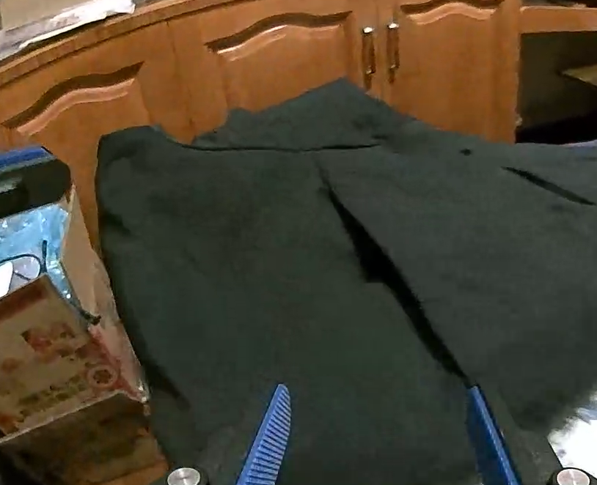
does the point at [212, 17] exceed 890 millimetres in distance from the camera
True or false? False.
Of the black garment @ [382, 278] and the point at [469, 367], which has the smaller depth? The point at [469, 367].
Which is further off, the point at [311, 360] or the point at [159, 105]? The point at [159, 105], it's more distant.
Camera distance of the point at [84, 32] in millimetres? 652 millimetres.
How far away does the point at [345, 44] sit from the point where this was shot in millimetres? 809 millimetres.
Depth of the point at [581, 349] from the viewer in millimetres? About 167 millimetres.
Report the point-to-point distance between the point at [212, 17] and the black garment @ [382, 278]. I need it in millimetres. Estimated: 669 millimetres.
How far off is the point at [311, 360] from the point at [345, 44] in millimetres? About 761 millimetres, straight-line.
